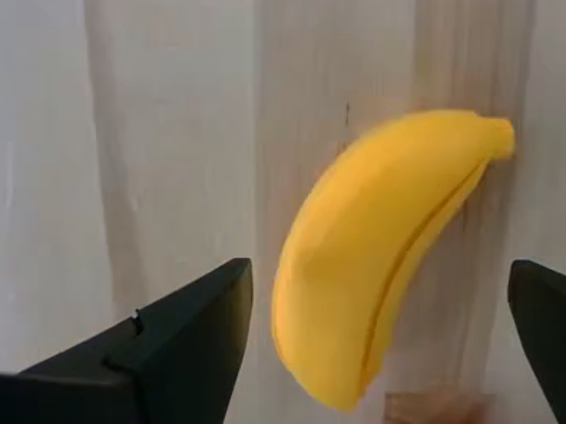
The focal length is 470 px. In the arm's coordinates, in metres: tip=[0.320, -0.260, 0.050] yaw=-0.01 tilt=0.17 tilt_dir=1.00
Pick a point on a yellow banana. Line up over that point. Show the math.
Yellow banana: at (373, 251)
Spot straight below the gripper: (372, 254)
Gap right in the picture ≈ 0.000 m
Gap up in the picture ≈ 0.001 m
Picture right, in the arm's axes = (cos(yaw), sin(yaw)) = (cos(-0.01), sin(-0.01)) = (1.000, -0.010)
Picture up, in the arm's axes = (-sin(yaw), cos(yaw)) = (0.010, 1.000)
Move = gap right * picture right + gap up * picture up = 0.000 * (1.000, -0.010) + 0.001 * (0.010, 1.000) = (0.000, 0.001) m
Goal = tip + move = (0.320, -0.260) + (0.000, 0.001) = (0.320, -0.259) m
Length of the move = sqrt(0.000^2 + 0.001^2) = 0.001 m
Lined up to begin with (within 0.02 m)? 0.001 < 0.02, so yes
